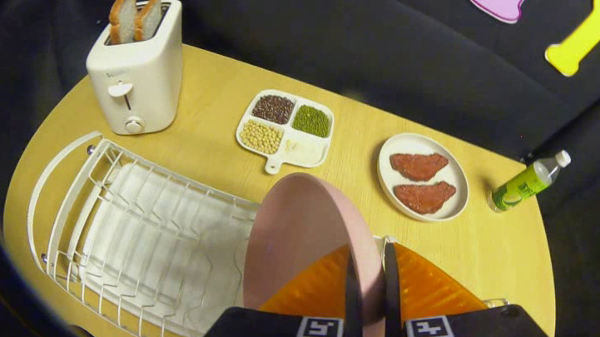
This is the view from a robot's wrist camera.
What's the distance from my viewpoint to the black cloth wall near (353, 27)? approx. 461 mm
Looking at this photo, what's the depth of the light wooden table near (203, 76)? approx. 490 mm
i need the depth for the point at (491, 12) approx. 352 mm
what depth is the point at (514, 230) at approx. 441 mm
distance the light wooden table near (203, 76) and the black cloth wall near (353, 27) approx. 317 mm
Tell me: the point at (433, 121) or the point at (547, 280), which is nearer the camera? the point at (547, 280)
